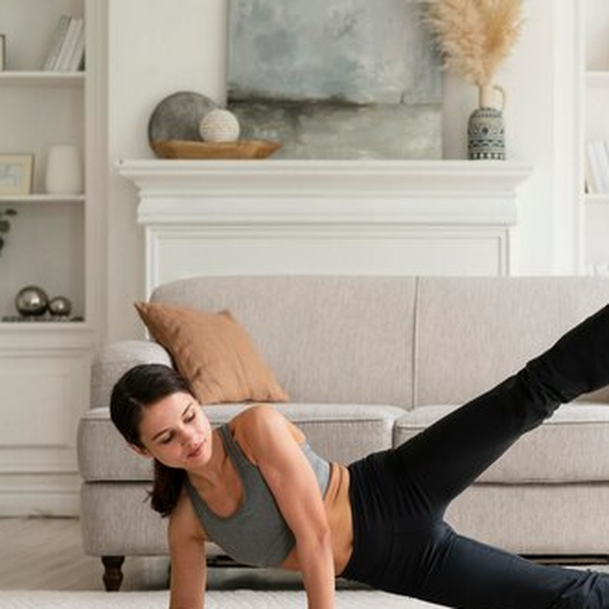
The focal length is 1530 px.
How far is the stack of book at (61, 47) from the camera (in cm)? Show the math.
Edge pixels: (74, 17), (60, 71)
Actual span ≈ 21.4 cm
Apparent span = sqrt((74 - 60)^2 + (71 - 17)^2) = 56 px
Distance = focal length * actual span / apparent span = 1530 * 21.4 / 56 = 584.7 cm
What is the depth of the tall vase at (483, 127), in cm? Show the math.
Edge pixels: (494, 85), (494, 160)
Actual span ≈ 26.7 cm
Apparent span = 160 - 85 = 75 px
Distance = focal length * actual span / apparent span = 1530 * 26.7 / 75 = 544.7 cm
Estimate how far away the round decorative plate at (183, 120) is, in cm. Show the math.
Edge pixels: (155, 106), (218, 106)
Actual span ≈ 23.2 cm
Apparent span = 218 - 155 = 63 px
Distance = focal length * actual span / apparent span = 1530 * 23.2 / 63 = 563.4 cm
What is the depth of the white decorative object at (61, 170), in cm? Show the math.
Edge pixels: (62, 144), (62, 195)
Actual span ≈ 19.3 cm
Apparent span = 195 - 144 = 51 px
Distance = focal length * actual span / apparent span = 1530 * 19.3 / 51 = 579.0 cm
